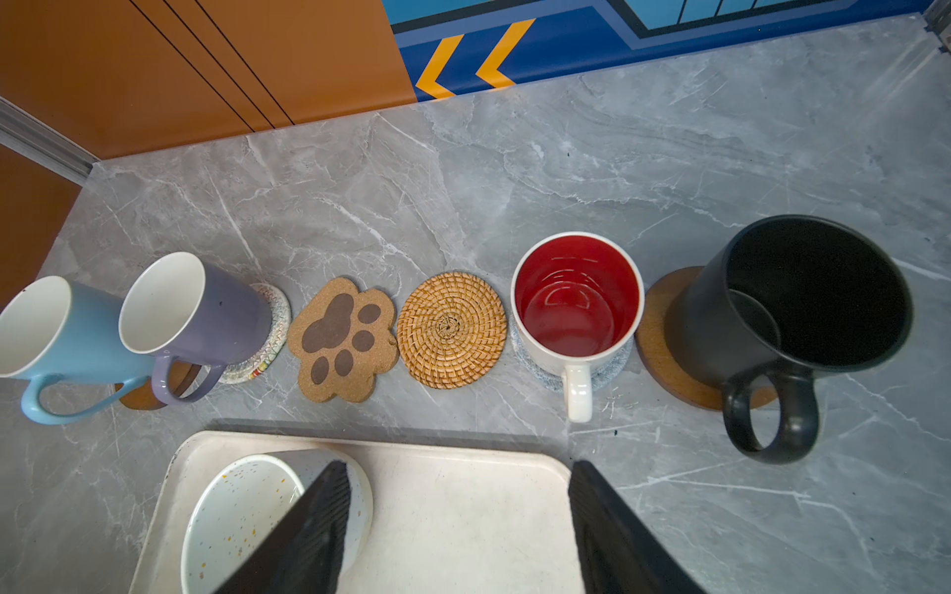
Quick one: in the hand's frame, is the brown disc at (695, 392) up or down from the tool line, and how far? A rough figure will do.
Down by 93 mm
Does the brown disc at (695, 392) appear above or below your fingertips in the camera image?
Above
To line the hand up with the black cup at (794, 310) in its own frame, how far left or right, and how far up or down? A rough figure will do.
Right by 232 mm and down by 30 mm
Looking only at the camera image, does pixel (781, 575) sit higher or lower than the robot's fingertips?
Lower
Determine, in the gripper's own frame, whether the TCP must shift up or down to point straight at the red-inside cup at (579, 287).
Down
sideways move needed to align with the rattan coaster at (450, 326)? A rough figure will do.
Left by 9 mm
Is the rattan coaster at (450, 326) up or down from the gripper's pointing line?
Down
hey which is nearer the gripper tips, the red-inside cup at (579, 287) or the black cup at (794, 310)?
The red-inside cup
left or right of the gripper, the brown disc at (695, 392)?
Right
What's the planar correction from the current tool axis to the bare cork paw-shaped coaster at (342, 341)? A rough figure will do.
Left by 119 mm and down by 109 mm
